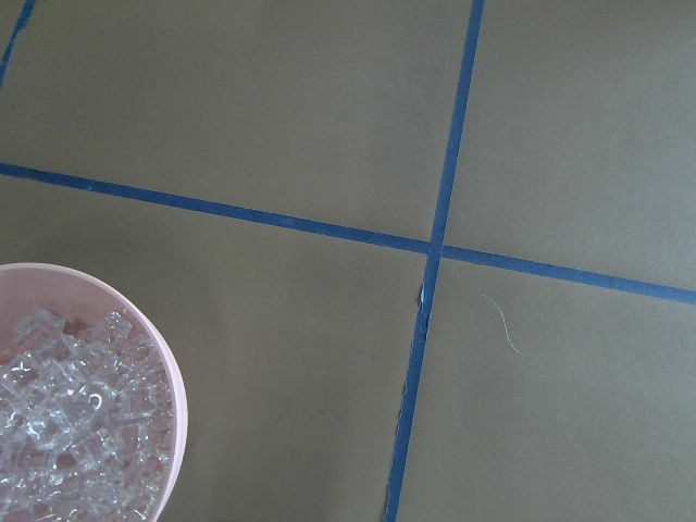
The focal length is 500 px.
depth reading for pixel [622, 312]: 38.8 cm
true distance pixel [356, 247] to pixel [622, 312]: 21.2 cm
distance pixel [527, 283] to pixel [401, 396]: 13.2 cm
